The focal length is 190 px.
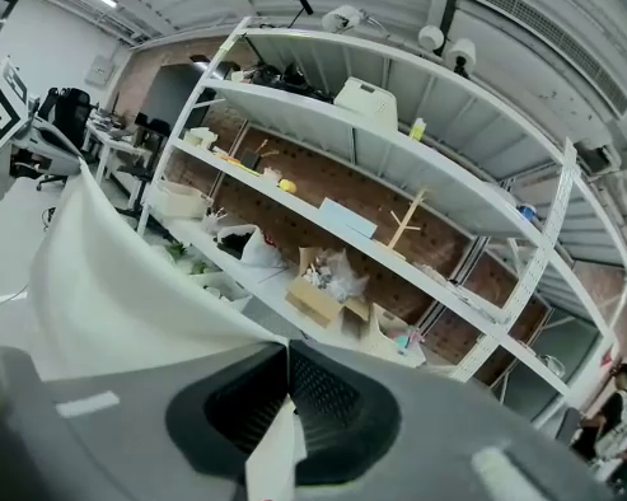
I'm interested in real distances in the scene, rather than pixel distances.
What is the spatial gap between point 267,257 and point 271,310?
22.01 inches

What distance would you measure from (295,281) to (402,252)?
86.5 cm

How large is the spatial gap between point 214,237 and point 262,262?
1.043 ft

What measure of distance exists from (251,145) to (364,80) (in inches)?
39.27

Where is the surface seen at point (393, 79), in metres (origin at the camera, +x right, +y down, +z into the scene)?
(0.437, -0.873, 0.767)

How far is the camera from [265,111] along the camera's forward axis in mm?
995

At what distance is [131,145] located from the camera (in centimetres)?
136.2

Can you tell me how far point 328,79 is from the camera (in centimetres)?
101.6

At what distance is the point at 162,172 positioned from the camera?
3.075 feet

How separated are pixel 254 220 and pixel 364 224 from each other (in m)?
1.02

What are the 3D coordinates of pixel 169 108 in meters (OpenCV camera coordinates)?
(-1.168, -1.197, 1.111)

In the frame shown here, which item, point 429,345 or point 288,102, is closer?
point 288,102

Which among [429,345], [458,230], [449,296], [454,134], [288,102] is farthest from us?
[429,345]

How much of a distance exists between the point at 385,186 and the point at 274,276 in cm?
93.1

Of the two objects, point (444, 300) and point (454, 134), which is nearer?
point (444, 300)

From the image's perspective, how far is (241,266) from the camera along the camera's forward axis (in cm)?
88.8

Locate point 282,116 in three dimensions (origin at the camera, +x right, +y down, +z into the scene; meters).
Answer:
(-0.162, -0.783, 0.972)

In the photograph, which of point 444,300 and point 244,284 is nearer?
point 444,300

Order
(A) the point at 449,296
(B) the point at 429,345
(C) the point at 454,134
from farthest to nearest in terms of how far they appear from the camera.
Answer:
1. (B) the point at 429,345
2. (C) the point at 454,134
3. (A) the point at 449,296

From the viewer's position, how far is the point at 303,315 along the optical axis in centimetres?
80.9

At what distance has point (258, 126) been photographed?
53.72 inches

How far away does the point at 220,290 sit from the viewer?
107.5 cm

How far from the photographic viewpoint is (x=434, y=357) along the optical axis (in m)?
1.20
